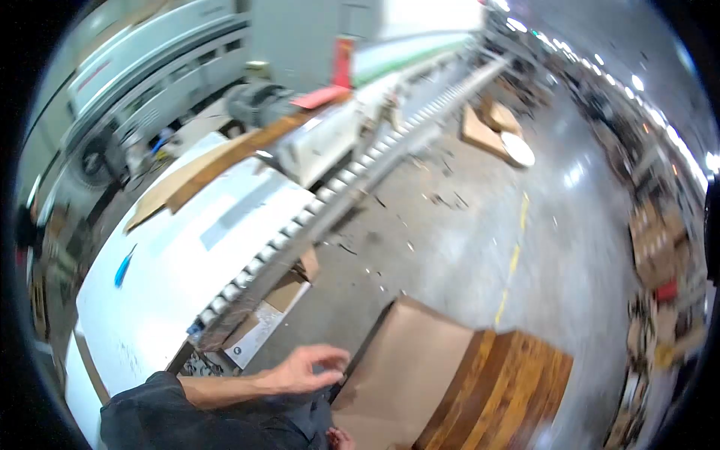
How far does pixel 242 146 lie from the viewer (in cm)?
64.4

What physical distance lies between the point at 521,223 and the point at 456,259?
871mm

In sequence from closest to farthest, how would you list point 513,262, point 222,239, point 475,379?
point 222,239 → point 475,379 → point 513,262

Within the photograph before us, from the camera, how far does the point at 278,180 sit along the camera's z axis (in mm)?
741

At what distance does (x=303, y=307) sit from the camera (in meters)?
1.235

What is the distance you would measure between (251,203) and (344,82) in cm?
59.4

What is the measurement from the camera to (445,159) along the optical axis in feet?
6.803

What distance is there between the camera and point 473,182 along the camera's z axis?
1988 mm

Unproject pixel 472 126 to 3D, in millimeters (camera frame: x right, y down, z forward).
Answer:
(1189, -1162, 2328)

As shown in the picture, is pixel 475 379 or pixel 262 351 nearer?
pixel 475 379

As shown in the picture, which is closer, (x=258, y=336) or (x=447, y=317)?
(x=258, y=336)

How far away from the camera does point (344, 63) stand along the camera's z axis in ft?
2.466

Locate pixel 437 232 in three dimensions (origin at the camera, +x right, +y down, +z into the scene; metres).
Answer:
(0.495, 0.042, 1.654)

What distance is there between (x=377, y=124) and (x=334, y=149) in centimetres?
39.3

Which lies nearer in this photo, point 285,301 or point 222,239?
point 222,239

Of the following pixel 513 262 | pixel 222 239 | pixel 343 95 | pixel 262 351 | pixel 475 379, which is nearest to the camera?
pixel 222 239

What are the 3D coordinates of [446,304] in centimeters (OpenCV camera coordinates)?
(49.2, 50.0, 138.7)

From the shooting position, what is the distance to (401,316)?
1.205 meters

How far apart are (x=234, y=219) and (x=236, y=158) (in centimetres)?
19.9

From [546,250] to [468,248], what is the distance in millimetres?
933

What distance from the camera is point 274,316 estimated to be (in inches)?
41.26

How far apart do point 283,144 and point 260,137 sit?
8.5 centimetres

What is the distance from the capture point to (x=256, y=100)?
887 mm
